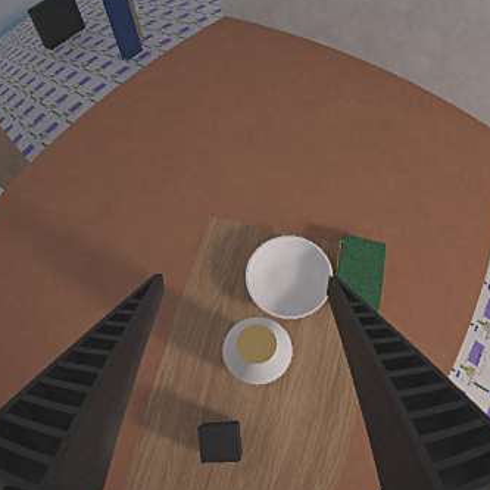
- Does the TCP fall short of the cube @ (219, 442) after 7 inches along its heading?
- No
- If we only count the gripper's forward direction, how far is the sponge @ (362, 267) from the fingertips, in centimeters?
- About 24.2 centimeters
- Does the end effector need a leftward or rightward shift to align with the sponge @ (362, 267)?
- Right
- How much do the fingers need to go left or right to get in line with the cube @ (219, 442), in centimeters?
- Left 2.8 centimeters
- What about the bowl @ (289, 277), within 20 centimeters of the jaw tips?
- No
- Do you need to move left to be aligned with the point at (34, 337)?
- Yes
